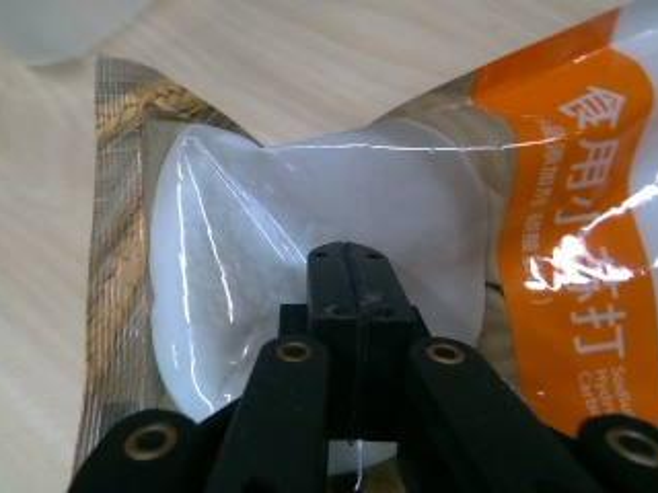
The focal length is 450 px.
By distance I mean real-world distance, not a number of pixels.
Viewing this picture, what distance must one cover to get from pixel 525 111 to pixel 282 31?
0.095 meters

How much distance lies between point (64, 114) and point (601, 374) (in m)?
0.181

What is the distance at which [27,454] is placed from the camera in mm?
113

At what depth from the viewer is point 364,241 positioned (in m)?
0.119

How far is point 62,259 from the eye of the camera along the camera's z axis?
13.4 cm

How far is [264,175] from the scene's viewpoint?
0.122 metres

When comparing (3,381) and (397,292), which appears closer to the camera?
(397,292)

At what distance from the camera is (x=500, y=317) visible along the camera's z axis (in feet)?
0.359

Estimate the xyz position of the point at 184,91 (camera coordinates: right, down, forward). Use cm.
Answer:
(-5.3, -5.6, 15.8)

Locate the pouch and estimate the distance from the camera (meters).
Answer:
(315, 206), 0.121 meters

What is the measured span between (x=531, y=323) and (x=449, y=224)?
0.030 m

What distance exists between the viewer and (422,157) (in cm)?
12.3

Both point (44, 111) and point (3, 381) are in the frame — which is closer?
point (3, 381)

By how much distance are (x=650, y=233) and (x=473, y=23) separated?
0.347ft

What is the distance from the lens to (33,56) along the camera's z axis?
6.50 inches

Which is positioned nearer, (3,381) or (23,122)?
(3,381)

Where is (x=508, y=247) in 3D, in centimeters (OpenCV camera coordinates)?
(4.6, 0.0, 11.7)

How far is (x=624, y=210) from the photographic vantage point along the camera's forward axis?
0.366 ft
